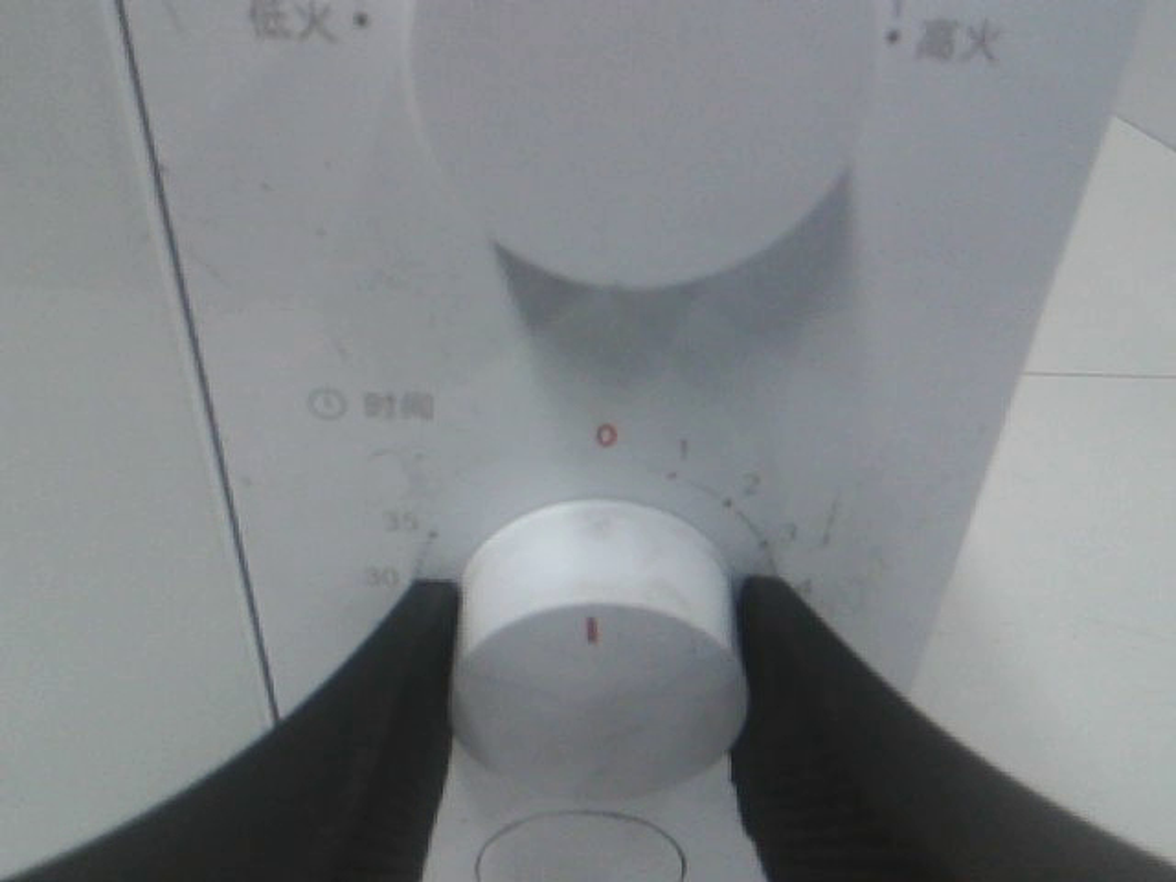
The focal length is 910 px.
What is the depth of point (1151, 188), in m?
0.633
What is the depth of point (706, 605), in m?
0.108
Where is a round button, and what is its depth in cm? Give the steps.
Pixel: (579, 855)
Endpoints: (484, 846), (678, 846)
Size in pixels = 678 - 484 = 194 px
Physical size ≈ 3.2 cm
Distance = focal length × physical size / size in pixels = 910 × 3.2 / 194 = 15.0 cm
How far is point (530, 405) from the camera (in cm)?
10.7
